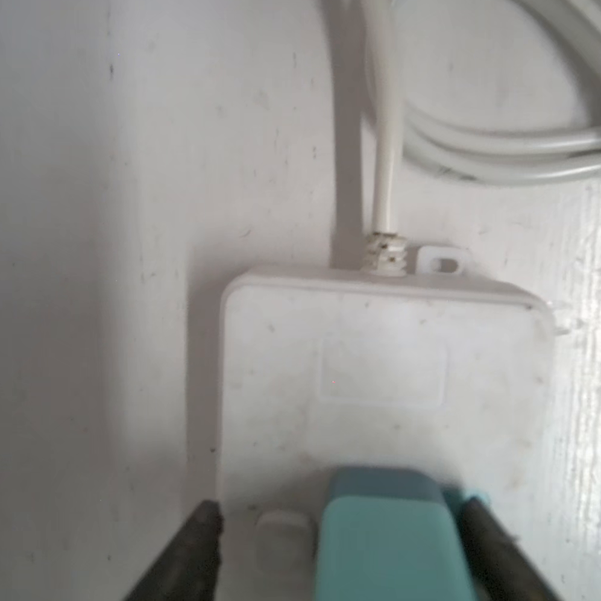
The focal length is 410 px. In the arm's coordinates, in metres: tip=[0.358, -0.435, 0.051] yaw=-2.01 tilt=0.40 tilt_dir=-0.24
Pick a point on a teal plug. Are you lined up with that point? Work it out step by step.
Teal plug: pixel (388, 560)
Going straight down, the gripper lands at: (333, 521)
Error right in the picture ≈ 0.011 m
Error up in the picture ≈ 0.009 m (measured parallel to the ground, though from here the point appears below the landing spot)
Picture right, in the arm's axes = (cos(yaw), sin(yaw)) = (cos(-2.01), sin(-2.01)) = (-0.425, -0.905)
Picture up, in the arm's axes = (-sin(yaw), cos(yaw)) = (0.905, -0.425)
Move = error right × picture right + error up × picture up = 0.011 × (-0.425, -0.905) + 0.009 × (0.905, -0.425) = (0.003, -0.014) m
New position = tip + move = (0.358, -0.435) + (0.003, -0.014) = (0.361, -0.449) m
Length of the move = √(0.003² + (-0.014)²) = 0.014 m
Lined up (within 0.02 m)? 0.014 < 0.02, so yes
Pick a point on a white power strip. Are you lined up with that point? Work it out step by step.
White power strip: pixel (381, 334)
Going straight down, the gripper lands at: (333, 521)
Error right in the picture ≈ 0.011 m
Error up in the picture ≈ 0.040 m
Picture right, in the arm's axes = (cos(yaw), sin(yaw)) = (cos(-2.01), sin(-2.01)) = (-0.425, -0.905)
Picture up, in the arm's axes = (-sin(yaw), cos(yaw)) = (0.905, -0.425)
Move = error right × picture right + error up × picture up = 0.011 × (-0.425, -0.905) + 0.040 × (0.905, -0.425) = (0.032, -0.027) m
New position = tip + move = (0.358, -0.435) + (0.032, -0.027) = (0.390, -0.462) m
Length of the move = √(0.032² + (-0.027)²) = 0.042 m
Lined up (within 0.02 m)? 0.042 ≥ 0.02, so no
